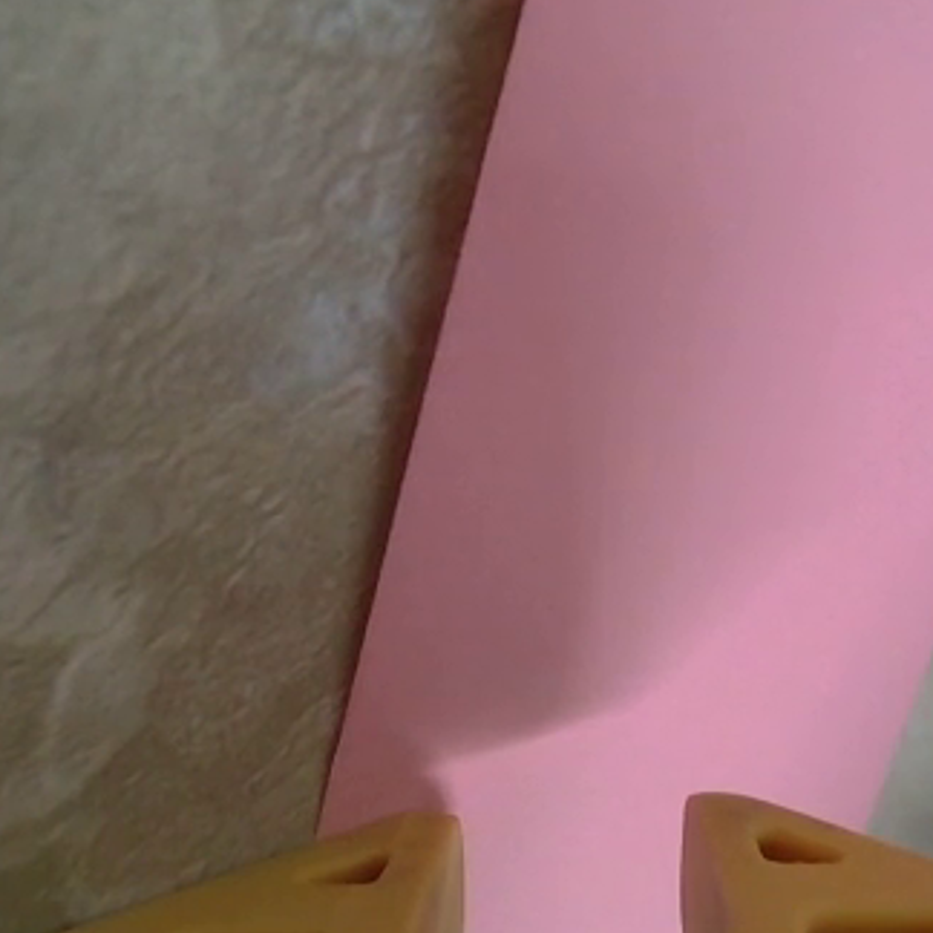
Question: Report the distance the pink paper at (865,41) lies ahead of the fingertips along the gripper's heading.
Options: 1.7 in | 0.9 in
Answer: 0.9 in

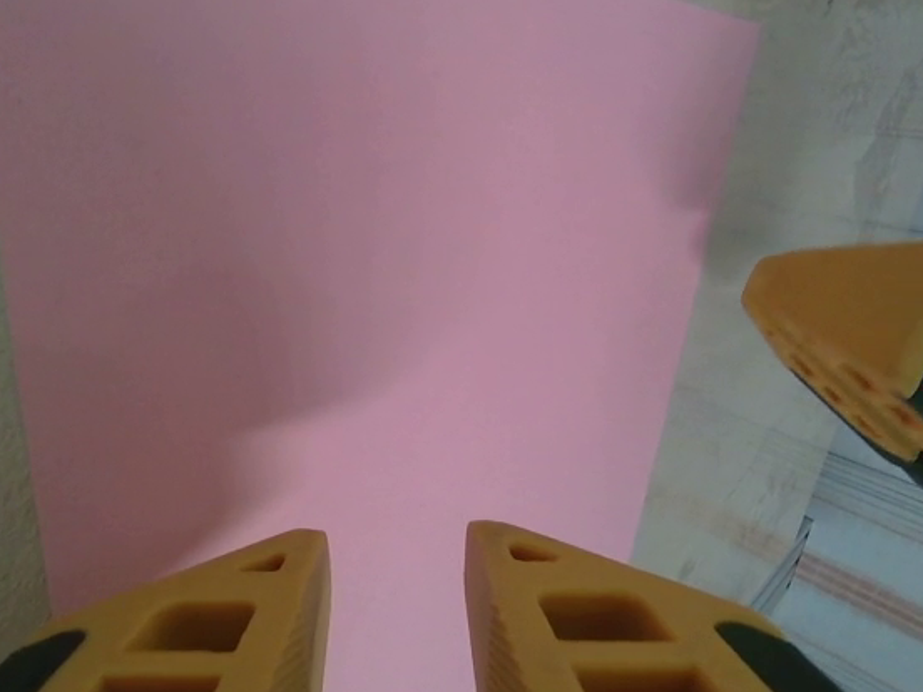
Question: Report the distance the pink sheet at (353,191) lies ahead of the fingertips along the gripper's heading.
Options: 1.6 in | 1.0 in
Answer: 1.0 in

